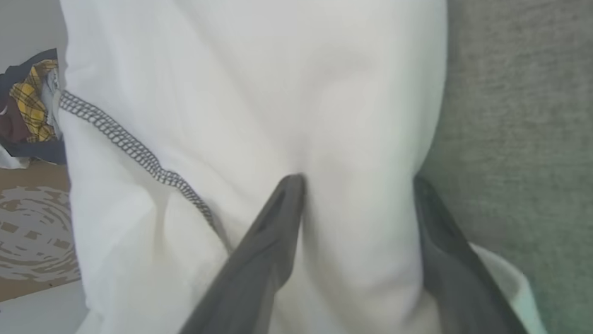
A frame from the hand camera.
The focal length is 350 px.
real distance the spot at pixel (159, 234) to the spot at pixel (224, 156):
4 cm.
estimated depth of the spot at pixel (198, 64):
14 cm.
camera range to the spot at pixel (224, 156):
14 cm.
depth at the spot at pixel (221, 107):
13 cm.
